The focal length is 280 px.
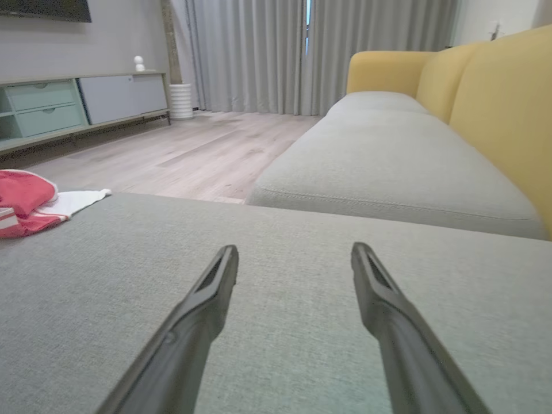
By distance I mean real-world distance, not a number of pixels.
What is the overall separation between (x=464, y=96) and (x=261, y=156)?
121.9 centimetres

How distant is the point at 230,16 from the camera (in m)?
3.49

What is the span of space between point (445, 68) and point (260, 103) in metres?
2.59

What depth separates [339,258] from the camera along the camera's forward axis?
0.26 meters

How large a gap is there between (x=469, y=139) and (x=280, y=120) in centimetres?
251.6

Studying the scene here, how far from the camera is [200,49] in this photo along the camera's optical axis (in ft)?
12.27

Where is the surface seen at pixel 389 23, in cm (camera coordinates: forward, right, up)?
(303.9, 120.0, 193.5)

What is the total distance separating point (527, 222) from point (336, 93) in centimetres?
332.9

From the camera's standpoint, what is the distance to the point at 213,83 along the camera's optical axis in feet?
12.64

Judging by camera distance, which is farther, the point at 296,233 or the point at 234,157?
the point at 234,157

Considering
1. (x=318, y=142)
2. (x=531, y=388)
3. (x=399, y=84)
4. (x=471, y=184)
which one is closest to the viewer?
(x=531, y=388)

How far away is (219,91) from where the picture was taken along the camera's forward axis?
3.88 meters

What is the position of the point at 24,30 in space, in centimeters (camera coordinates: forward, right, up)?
(201.8, -172.4, 121.4)

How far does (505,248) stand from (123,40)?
11.233 feet

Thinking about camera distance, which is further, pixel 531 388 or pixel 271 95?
pixel 271 95

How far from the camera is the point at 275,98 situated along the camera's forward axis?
369.6 cm

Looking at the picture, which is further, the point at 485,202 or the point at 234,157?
the point at 234,157

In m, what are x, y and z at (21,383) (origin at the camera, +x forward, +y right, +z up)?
(0.159, -0.151, -0.104)

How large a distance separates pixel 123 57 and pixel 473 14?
3.06 meters

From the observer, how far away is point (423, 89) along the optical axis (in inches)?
81.34

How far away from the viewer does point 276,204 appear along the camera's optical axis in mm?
548

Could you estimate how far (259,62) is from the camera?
360.0 centimetres

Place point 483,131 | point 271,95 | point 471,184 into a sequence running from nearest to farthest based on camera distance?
1. point 471,184
2. point 483,131
3. point 271,95
